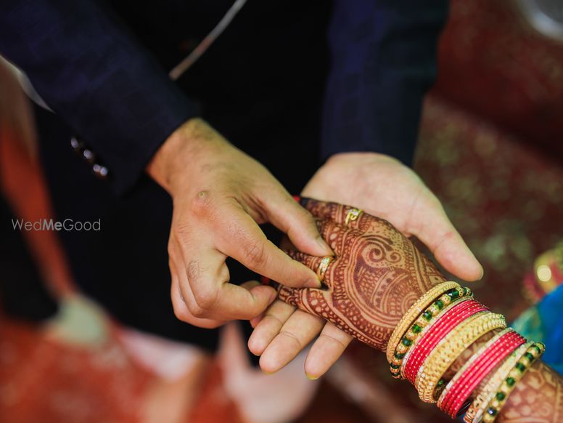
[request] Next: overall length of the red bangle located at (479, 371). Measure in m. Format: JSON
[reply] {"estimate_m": 0.060}
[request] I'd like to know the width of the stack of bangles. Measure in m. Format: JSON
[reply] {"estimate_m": 0.067}
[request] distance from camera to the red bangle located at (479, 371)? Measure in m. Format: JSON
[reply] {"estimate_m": 0.373}
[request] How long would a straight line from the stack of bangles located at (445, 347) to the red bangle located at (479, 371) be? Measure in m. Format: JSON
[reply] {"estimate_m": 0.024}
